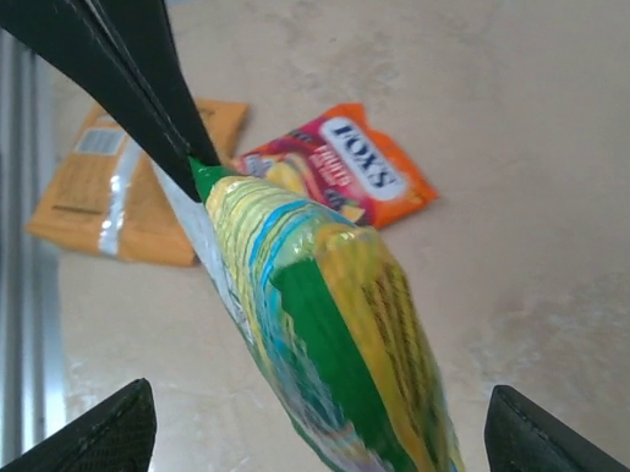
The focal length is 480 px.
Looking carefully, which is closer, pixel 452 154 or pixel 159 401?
pixel 159 401

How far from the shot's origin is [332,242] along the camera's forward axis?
7.2cm

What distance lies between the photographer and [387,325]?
2.93 inches

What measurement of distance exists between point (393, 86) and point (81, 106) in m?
0.334

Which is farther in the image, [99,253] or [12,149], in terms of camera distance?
[12,149]

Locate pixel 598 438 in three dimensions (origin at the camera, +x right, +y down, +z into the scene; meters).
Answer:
(0.186, 0.133, 0.310)

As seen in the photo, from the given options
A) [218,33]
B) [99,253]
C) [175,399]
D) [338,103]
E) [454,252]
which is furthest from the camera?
[218,33]

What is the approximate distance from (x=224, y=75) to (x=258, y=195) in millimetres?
469

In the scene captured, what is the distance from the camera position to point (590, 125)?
0.436 metres

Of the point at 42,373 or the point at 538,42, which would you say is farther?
the point at 538,42

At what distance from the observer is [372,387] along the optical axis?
0.247 ft

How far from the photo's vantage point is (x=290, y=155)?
16.34 inches

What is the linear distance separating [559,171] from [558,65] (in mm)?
132

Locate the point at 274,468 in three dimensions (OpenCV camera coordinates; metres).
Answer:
(-0.027, 0.158, 0.322)

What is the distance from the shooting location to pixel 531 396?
0.327 m

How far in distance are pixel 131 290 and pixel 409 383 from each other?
36.6cm

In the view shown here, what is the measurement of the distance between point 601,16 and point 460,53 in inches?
6.13

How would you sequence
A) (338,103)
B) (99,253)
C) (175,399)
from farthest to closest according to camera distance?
1. (338,103)
2. (99,253)
3. (175,399)

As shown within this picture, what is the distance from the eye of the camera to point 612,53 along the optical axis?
0.477 meters

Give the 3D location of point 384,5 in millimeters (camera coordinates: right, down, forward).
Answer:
(79, -262, 549)

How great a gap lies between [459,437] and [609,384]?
4.36 inches

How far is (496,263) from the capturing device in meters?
0.379

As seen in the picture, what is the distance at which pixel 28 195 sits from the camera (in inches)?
18.50
